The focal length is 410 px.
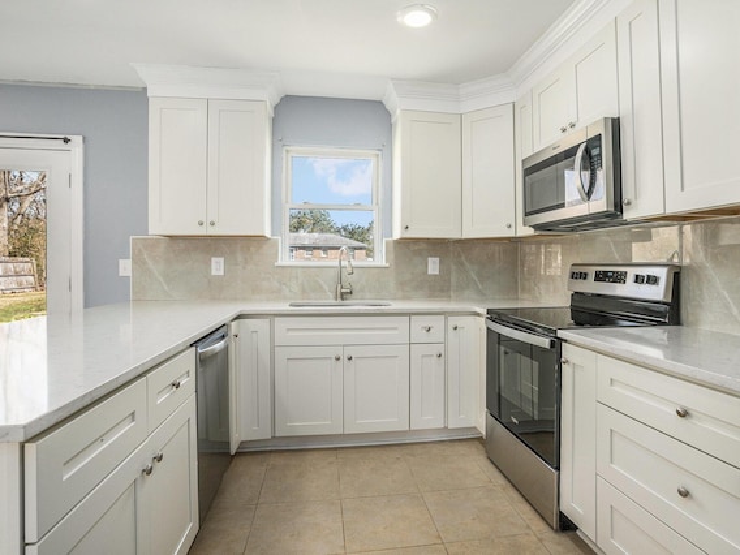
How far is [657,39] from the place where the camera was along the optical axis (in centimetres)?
151

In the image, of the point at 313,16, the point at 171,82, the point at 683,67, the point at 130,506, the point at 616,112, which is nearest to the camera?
the point at 130,506

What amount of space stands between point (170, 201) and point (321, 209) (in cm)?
104

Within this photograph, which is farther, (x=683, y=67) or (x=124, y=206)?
(x=124, y=206)

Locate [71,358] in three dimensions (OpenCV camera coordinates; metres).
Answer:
(-0.80, 0.22, 1.13)

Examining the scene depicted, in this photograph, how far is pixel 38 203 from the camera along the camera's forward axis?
2970 millimetres

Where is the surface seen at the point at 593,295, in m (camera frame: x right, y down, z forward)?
(1.19, 0.09, 2.12)

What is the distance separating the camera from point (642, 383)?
1257 millimetres

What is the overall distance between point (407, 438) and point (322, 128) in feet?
7.54

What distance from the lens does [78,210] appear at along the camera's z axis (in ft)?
9.82

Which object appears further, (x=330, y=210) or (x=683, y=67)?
(x=330, y=210)

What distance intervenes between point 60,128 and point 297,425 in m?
2.68

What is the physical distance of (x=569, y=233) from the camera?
8.16 ft

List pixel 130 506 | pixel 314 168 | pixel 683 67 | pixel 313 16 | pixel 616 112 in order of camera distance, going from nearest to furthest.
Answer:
pixel 130 506 < pixel 683 67 < pixel 616 112 < pixel 313 16 < pixel 314 168

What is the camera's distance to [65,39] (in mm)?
2395

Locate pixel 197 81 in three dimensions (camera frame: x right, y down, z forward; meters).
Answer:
(-1.12, -1.27, 2.69)

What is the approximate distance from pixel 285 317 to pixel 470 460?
1.38 metres

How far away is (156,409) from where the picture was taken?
4.09ft

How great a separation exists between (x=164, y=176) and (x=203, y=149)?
12.1 inches

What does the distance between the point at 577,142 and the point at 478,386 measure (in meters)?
1.51

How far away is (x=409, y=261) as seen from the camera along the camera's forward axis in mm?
3144

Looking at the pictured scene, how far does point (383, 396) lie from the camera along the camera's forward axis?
8.27 ft
